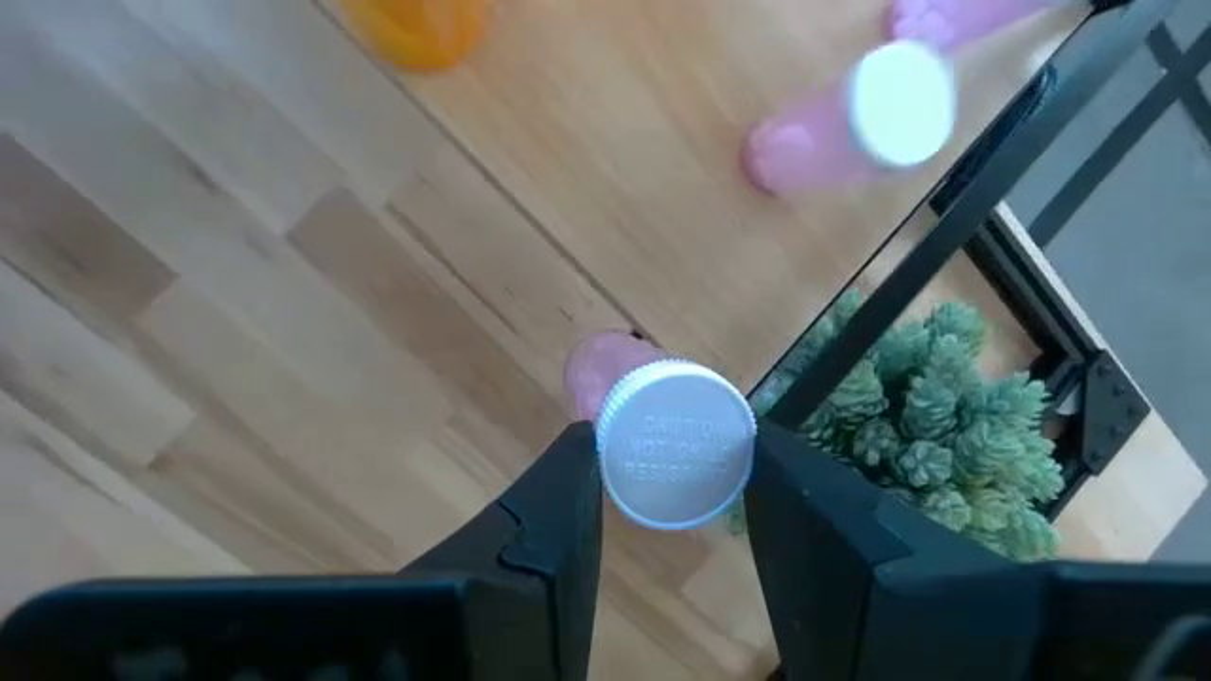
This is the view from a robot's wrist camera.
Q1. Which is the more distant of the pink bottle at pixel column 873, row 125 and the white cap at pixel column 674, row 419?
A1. the pink bottle

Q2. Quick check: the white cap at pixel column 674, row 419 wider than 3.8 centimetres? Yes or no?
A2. no

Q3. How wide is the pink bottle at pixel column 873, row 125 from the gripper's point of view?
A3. around 2.4 centimetres

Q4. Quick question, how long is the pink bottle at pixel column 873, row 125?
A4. around 5.6 centimetres

